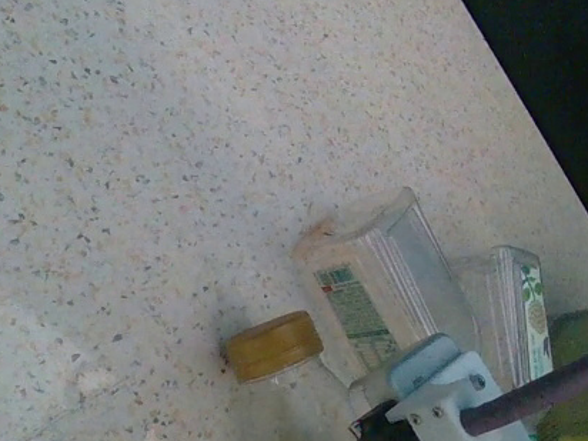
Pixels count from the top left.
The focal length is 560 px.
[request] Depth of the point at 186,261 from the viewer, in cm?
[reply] 25.0cm
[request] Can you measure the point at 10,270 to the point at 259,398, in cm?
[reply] 11.7cm
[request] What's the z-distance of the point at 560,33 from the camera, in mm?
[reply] 522mm
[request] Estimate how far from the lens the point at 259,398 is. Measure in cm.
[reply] 24.3cm
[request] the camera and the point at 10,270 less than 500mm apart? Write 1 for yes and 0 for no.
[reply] 1
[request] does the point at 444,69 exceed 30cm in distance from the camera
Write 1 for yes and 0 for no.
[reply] 1
